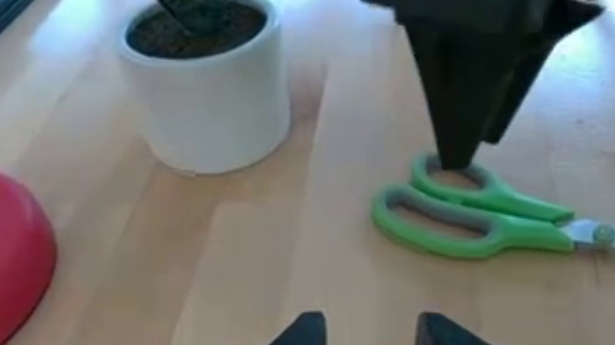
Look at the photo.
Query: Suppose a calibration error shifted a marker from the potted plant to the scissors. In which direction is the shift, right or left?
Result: right
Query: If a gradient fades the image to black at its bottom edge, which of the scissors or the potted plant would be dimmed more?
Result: the scissors
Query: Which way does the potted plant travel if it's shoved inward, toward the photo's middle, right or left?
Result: right
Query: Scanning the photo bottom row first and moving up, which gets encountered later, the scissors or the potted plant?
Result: the potted plant
